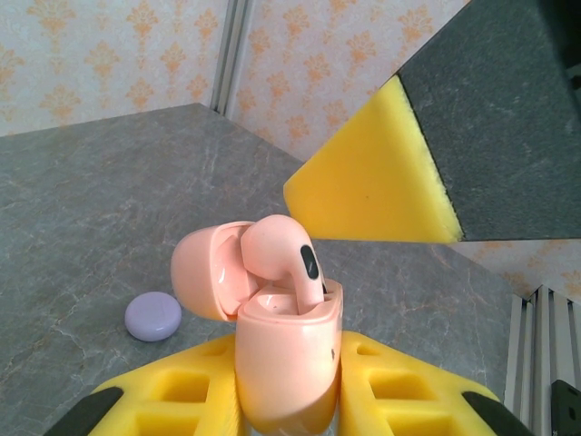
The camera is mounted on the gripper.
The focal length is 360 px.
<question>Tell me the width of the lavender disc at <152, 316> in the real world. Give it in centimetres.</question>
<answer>4.9 centimetres</answer>
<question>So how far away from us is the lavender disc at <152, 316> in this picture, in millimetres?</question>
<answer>320 millimetres</answer>
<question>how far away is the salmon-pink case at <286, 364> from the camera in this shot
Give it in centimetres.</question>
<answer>6.5 centimetres</answer>
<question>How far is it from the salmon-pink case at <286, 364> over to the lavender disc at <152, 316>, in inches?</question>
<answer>11.4 inches</answer>
